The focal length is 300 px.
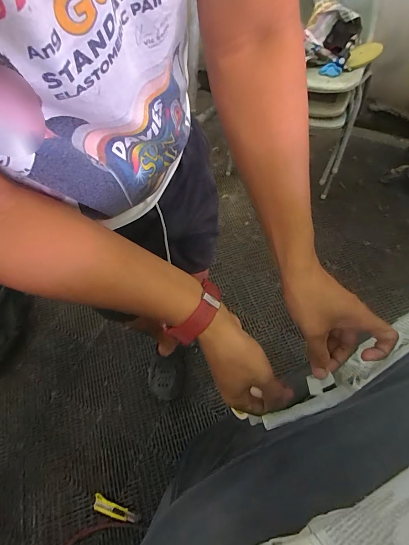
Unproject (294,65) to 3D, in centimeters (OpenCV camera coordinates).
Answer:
(8.4, -19.3, 27.9)

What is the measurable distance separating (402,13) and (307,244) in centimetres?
205.4

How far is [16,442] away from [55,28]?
1.291 m

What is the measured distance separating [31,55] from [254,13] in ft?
0.590

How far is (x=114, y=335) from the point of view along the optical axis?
49.49 inches

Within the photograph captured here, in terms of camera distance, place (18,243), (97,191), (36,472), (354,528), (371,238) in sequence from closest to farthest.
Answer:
(354,528) → (18,243) → (97,191) → (36,472) → (371,238)

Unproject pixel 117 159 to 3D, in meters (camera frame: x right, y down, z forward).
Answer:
(-0.093, -0.120, 0.318)

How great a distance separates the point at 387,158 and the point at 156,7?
72.32 inches

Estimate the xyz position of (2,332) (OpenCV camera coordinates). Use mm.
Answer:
(-777, 230, 1146)

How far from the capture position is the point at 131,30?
232 millimetres

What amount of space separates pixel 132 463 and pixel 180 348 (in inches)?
16.27

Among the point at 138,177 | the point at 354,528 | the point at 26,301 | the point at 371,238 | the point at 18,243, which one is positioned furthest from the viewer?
the point at 371,238

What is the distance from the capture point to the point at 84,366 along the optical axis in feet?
3.954

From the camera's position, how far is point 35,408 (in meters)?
1.113

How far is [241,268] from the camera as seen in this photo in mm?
1433

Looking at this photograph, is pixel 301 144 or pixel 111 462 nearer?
pixel 301 144

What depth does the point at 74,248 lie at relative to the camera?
264 millimetres

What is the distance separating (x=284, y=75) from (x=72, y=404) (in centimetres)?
123.1

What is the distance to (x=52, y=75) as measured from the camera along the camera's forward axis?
7.86 inches

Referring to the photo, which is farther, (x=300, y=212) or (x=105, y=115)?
(x=300, y=212)

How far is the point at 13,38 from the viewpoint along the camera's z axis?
0.173m

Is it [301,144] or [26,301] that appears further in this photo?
[26,301]

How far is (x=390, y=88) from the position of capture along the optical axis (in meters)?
1.843
